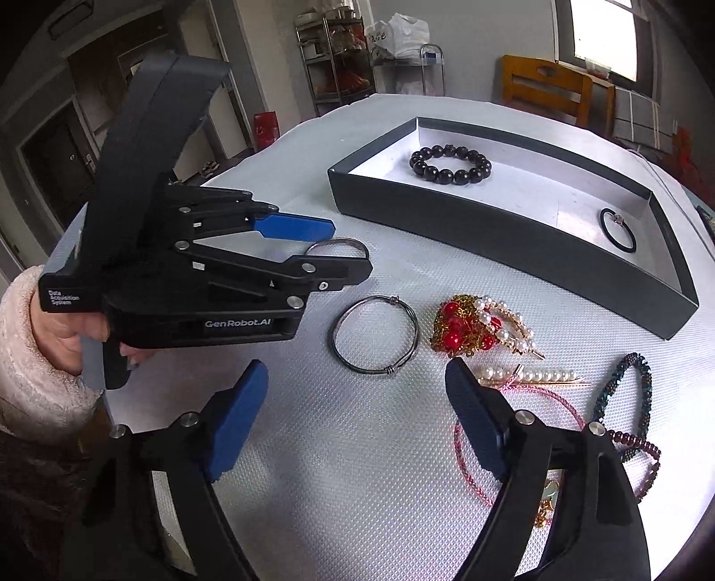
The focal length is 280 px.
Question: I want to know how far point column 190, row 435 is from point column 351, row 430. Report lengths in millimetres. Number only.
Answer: 76

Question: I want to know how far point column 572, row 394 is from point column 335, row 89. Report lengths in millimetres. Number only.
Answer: 2714

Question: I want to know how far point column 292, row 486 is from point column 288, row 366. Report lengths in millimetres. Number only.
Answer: 66

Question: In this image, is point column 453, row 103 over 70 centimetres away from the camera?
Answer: No

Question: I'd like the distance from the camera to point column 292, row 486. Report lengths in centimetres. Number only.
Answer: 10.2

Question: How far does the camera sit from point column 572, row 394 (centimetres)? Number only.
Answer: 10.3

